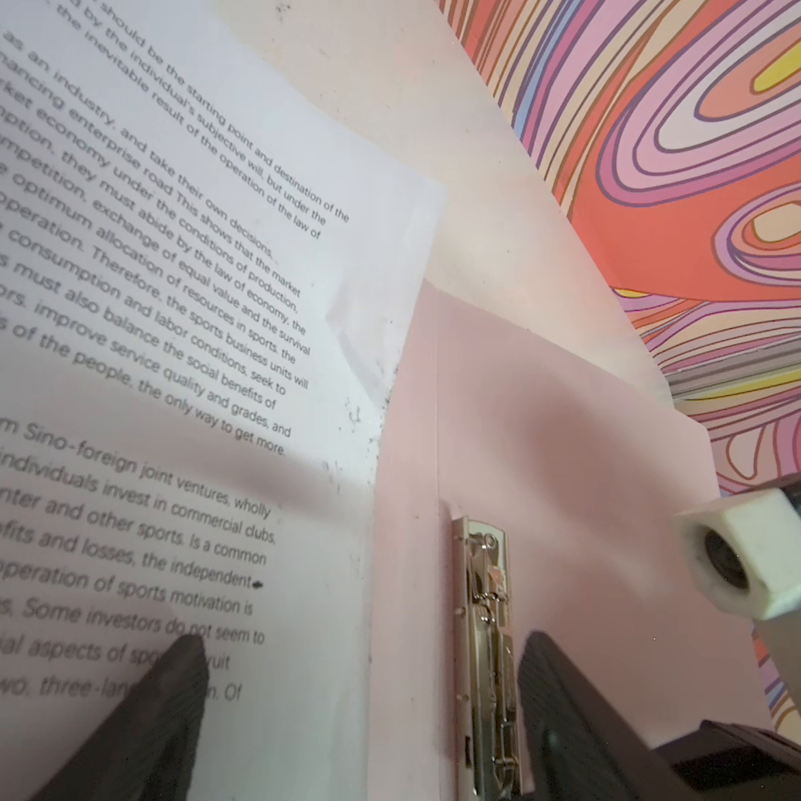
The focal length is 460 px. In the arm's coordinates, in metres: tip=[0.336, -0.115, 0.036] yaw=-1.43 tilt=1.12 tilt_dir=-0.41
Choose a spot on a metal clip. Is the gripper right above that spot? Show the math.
Metal clip: pixel (484, 641)
Spot straight below the gripper: (261, 661)
Error right in the image: about 0.095 m
Error up in the image: about 0.002 m
Image right, in the arm's axes = (cos(yaw), sin(yaw)) = (cos(-1.43), sin(-1.43)) = (0.140, -0.990)
Image up, in the arm's axes = (-sin(yaw), cos(yaw)) = (0.990, 0.140)
Move = error right * image right + error up * image up = 0.095 * (0.140, -0.990) + 0.002 * (0.990, 0.140) = (0.015, -0.094) m
Goal = tip + move = (0.336, -0.115) + (0.015, -0.094) = (0.351, -0.209) m
Length of the move = sqrt(0.015^2 + (-0.094)^2) = 0.095 m
Lined up (within 0.02 m)? 0.095 >= 0.02, so no
